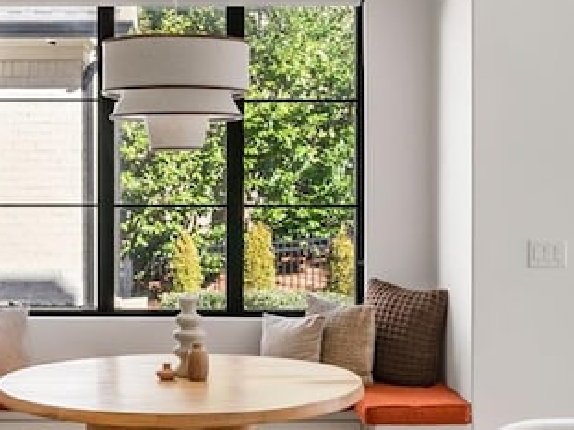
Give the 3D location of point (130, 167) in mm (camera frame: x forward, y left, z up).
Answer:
(5791, 780, 240)

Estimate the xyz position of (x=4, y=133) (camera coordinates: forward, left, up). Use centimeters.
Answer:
(573, 140, 41)

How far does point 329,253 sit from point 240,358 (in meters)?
1.23

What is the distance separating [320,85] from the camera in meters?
5.86

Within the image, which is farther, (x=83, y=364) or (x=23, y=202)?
(x=23, y=202)

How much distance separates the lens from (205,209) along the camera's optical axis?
19.1ft

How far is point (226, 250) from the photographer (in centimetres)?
581

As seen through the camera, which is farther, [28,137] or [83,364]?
[28,137]

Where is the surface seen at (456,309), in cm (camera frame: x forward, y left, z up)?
(530, -75, -42)

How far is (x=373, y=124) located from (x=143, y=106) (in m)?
2.26

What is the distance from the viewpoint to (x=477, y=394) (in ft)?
16.6

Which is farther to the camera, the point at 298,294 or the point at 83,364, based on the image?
the point at 298,294

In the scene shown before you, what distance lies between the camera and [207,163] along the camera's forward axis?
19.1 ft

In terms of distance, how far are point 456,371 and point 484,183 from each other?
2.81ft

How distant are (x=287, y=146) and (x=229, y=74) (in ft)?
7.30

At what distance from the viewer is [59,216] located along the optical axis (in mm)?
5752

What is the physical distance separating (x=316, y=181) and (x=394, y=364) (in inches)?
39.9

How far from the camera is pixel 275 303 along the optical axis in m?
5.81

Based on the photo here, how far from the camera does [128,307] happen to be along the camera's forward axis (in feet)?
18.9

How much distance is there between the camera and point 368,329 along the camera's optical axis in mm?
5396

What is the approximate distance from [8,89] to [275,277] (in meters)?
1.63
